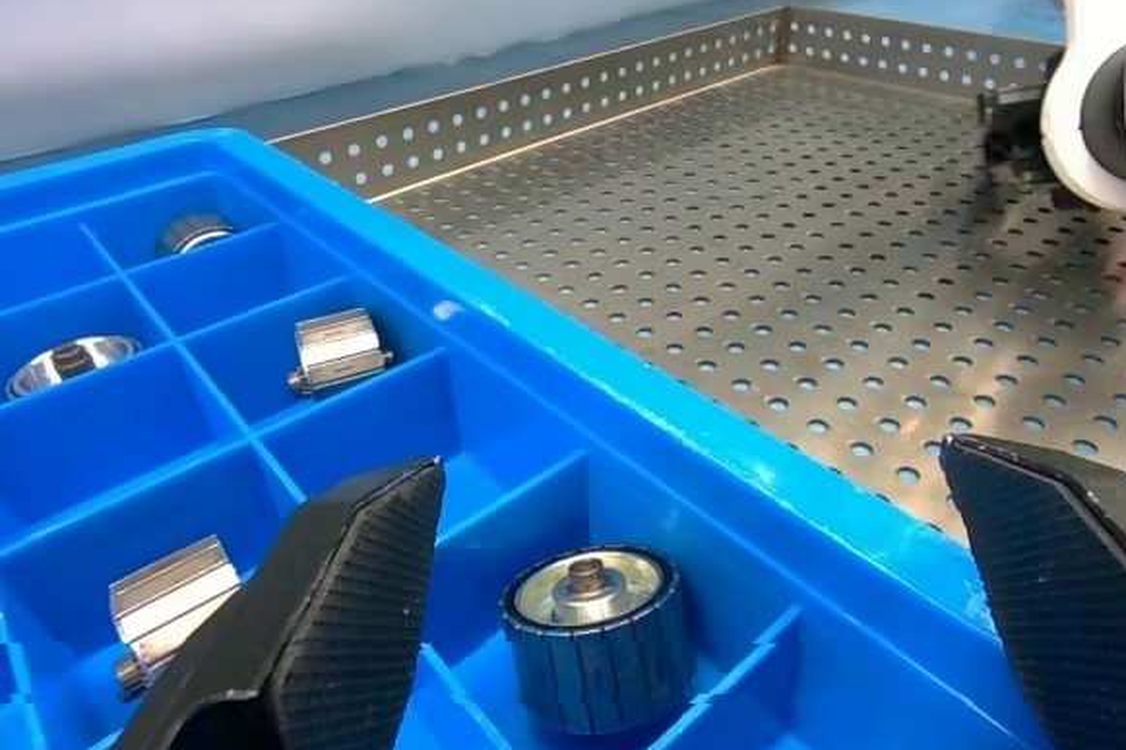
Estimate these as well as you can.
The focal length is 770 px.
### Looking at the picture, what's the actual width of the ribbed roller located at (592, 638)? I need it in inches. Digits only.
1.4

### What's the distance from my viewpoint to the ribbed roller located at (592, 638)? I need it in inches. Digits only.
5.4

